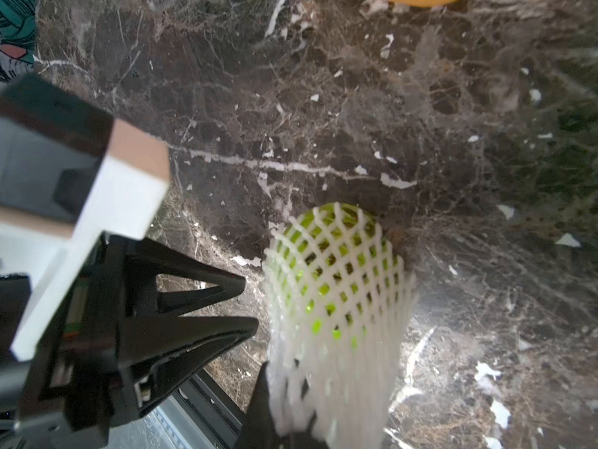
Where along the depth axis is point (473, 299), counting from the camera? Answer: 15.7 cm.
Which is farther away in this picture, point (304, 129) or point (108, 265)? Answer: Point (304, 129).
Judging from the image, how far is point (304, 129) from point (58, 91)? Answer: 14.4 cm.
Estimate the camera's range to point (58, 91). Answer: 7.1 cm.
